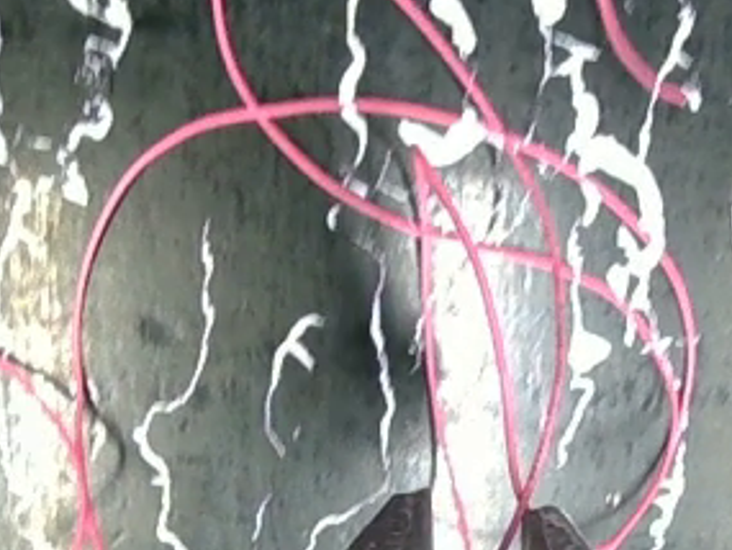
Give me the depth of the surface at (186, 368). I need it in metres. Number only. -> 0.193
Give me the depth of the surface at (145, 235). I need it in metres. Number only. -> 0.189
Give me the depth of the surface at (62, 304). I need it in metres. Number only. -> 0.189
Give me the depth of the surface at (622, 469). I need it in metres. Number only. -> 0.203
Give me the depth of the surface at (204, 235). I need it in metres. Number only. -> 0.189
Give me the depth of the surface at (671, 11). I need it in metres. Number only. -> 0.189
